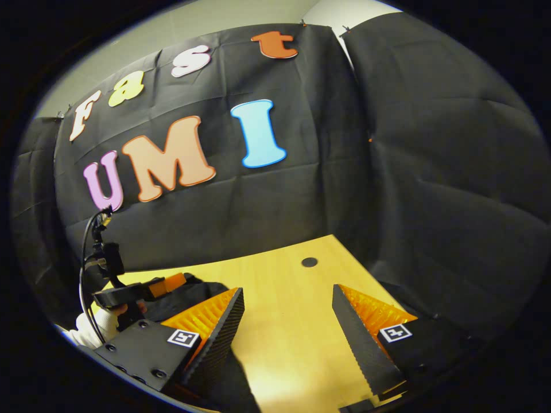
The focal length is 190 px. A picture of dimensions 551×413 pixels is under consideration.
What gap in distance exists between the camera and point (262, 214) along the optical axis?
724 mm

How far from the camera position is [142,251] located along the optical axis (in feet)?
2.300

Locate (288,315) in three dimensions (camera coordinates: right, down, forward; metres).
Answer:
(0.029, 0.282, 0.366)

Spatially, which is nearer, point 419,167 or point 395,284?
point 419,167

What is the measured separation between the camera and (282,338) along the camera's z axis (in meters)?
0.299

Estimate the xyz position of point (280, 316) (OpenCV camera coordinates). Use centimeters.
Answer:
(1.0, 28.6, 36.9)

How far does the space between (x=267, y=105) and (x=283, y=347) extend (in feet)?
2.719

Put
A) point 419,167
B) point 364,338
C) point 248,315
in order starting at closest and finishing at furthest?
1. point 364,338
2. point 248,315
3. point 419,167

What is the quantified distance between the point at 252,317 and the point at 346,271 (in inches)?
11.69

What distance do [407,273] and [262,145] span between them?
954 millimetres

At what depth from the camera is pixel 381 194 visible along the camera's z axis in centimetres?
78.8

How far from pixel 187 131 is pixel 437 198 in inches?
37.65

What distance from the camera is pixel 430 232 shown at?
56.1 centimetres

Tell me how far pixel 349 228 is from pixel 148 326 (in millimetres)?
866

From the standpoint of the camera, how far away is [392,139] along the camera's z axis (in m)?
0.623

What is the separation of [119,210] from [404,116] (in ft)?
4.130

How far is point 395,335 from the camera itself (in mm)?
52

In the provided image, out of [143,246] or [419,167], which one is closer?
[419,167]

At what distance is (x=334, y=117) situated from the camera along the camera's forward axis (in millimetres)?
663

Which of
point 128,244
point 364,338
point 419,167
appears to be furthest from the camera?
point 128,244

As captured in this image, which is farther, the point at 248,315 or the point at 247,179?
the point at 247,179

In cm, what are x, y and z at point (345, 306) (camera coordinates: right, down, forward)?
(4.8, 7.5, 10.5)

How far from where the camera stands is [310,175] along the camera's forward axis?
710 millimetres
